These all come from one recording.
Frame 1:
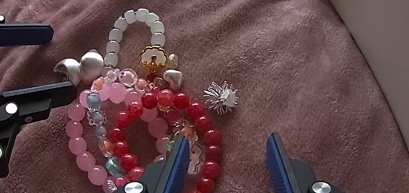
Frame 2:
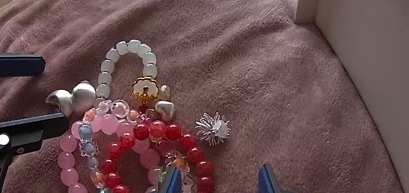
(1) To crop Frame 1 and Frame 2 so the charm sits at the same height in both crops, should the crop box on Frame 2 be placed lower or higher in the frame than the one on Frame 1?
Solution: Lower.
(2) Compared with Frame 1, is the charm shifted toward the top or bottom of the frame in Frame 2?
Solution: Bottom.
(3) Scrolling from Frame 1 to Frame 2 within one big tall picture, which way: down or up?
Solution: Up.
